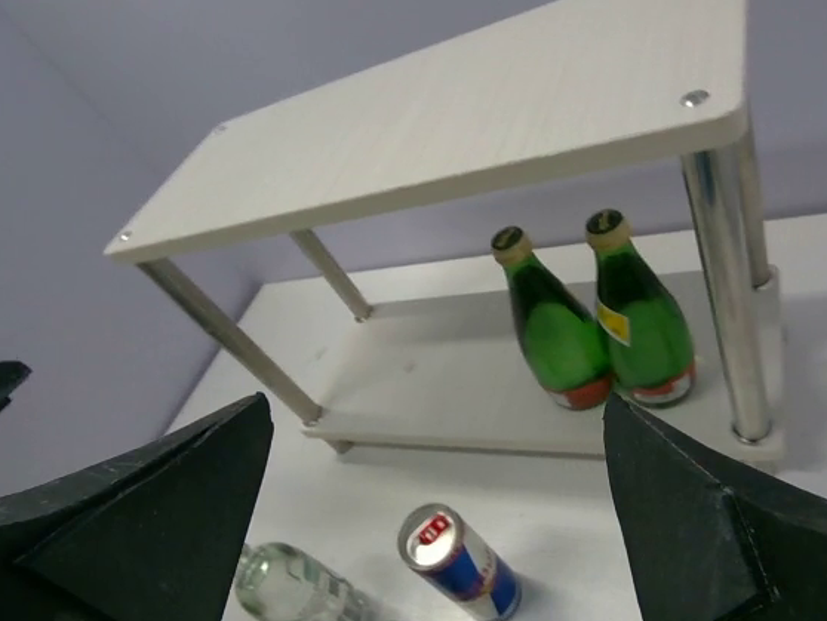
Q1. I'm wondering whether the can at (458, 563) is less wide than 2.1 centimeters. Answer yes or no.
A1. No.

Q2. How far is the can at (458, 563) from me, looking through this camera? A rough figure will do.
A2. Roughly 0.42 meters from the viewpoint.

